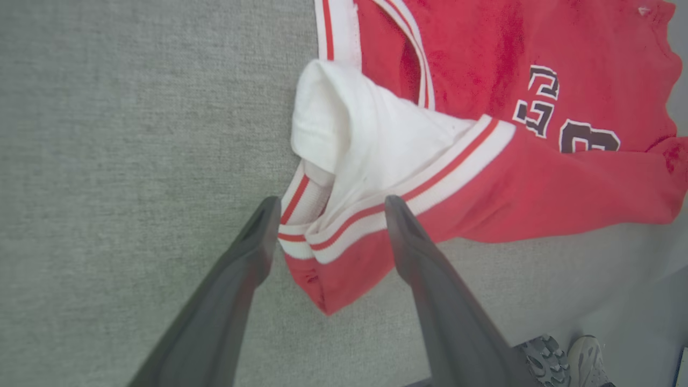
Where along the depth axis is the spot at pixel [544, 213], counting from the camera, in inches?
Roughly 7.0 in from the viewpoint.
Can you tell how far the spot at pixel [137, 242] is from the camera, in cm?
About 11.2 cm from the camera.
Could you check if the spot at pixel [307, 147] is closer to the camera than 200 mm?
yep
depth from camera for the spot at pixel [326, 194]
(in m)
Its depth is about 0.133 m.
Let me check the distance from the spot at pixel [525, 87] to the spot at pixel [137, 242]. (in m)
About 0.244 m, straight-line.
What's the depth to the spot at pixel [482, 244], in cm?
Depth: 18.1 cm.
